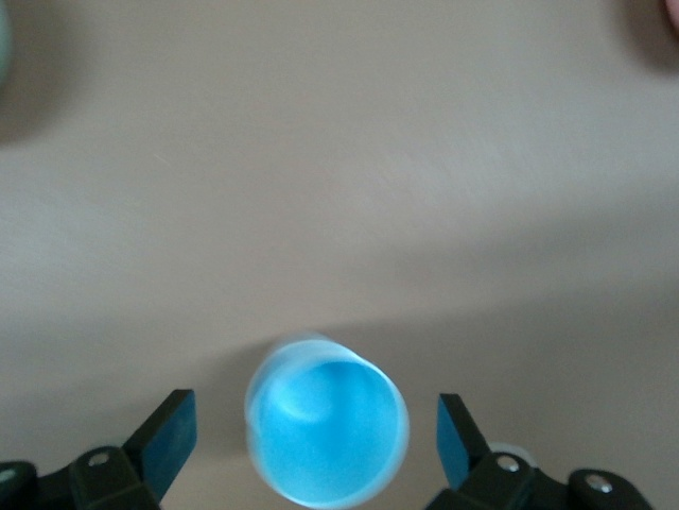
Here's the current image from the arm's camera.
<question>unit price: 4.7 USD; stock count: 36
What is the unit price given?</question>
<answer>The unit price is 4.7 USD.</answer>
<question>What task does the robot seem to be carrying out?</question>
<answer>It seems to be lining up its open gripper to grasp an object.</answer>
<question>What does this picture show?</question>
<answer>A bright blue cup stands on a plain pale surface between two open gripper fingers, with parts of other objects just visible at the upper corners.</answer>
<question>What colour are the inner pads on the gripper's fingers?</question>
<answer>The inner pads are blue.</answer>
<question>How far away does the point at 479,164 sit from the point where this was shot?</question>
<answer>Roughly 337 mm.</answer>
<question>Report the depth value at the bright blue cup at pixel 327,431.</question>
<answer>Roughly 299 mm.</answer>
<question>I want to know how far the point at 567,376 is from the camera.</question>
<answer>Roughly 358 mm.</answer>
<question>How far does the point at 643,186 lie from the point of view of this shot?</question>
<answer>Roughly 366 mm.</answer>
